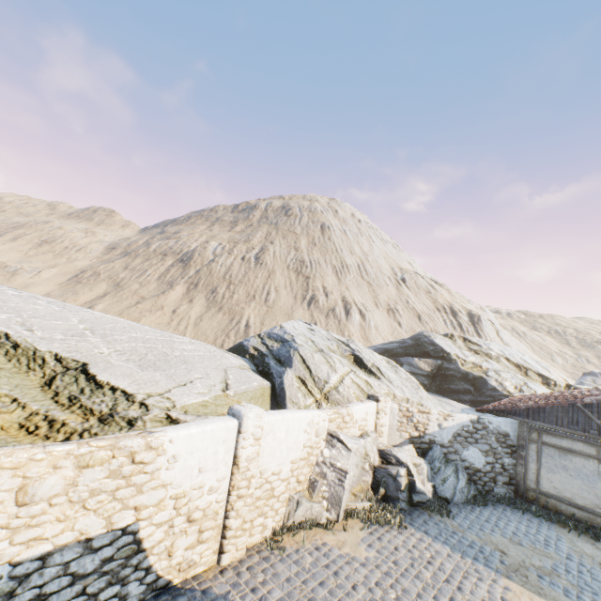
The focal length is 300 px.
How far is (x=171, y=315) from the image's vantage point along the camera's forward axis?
4222cm

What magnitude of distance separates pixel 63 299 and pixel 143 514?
50084 mm

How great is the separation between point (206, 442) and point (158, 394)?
292 centimetres

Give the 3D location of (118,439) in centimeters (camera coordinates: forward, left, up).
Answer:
(518, 313, -240)

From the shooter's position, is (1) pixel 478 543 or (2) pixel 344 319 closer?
(1) pixel 478 543

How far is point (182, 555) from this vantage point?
599 cm

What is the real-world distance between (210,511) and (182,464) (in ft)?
4.60

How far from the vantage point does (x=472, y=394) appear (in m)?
22.5

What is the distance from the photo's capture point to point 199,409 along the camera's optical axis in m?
8.89

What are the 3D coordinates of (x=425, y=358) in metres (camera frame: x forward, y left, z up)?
(25.88, -10.79, -4.97)

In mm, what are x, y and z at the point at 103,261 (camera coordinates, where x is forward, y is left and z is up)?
(60469, 39588, 7842)

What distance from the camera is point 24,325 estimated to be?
8578 millimetres

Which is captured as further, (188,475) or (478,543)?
(478,543)

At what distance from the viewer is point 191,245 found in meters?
62.2

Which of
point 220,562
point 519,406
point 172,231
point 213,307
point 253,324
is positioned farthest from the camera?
point 172,231

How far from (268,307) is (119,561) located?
40.9 m

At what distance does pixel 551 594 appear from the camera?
700cm

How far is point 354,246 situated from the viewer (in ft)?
227

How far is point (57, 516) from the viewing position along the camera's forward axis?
179 inches

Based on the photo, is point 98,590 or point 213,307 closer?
point 98,590

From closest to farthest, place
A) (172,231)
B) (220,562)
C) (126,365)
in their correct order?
(220,562), (126,365), (172,231)

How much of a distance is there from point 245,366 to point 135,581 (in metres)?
7.78

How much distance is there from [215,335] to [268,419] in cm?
3329
